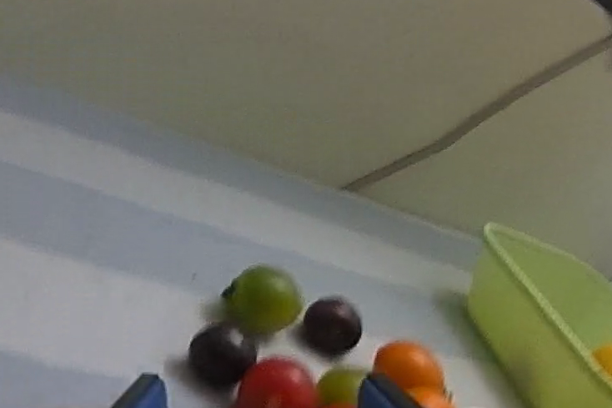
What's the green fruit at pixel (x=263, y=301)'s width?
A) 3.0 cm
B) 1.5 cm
A
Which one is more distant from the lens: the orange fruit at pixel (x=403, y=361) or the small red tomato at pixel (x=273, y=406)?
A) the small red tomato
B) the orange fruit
B
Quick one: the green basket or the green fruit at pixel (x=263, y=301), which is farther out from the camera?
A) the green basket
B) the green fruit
A
